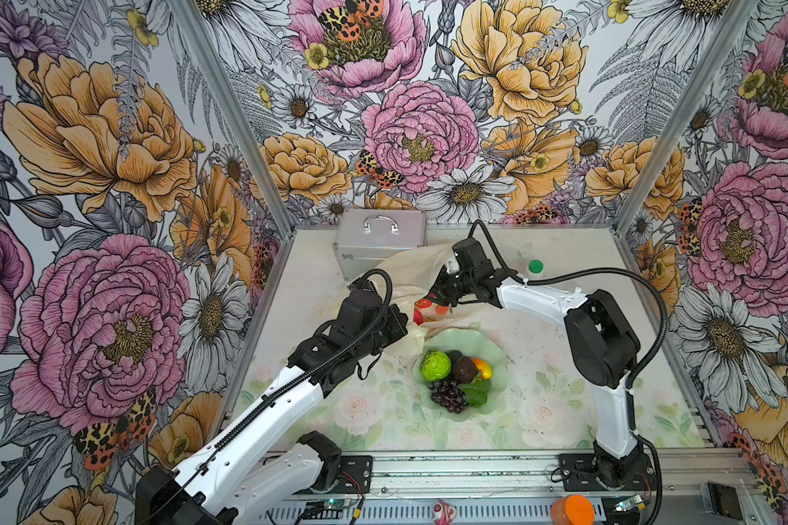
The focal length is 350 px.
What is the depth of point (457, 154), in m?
1.076
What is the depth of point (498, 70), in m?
0.895
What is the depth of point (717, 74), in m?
0.856
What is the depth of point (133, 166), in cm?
64.7
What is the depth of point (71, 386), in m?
0.538
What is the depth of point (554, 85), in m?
0.920
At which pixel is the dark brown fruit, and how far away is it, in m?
(465, 370), 0.810 m
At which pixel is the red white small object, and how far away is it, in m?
(444, 513), 0.670 m
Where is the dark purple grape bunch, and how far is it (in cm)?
(445, 392), 79.5 cm
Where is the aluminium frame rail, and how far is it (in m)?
(688, 487), 0.741 m
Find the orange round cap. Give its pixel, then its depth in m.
(575, 509), 0.627 m
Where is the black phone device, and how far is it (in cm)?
(724, 500), 70.2 cm
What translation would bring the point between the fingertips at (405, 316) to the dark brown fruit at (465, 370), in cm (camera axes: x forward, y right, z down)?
2.4, 13.6, 12.9
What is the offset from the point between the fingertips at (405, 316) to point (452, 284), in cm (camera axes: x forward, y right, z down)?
3.6, 10.7, -6.8
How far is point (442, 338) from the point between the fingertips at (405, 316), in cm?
16.7
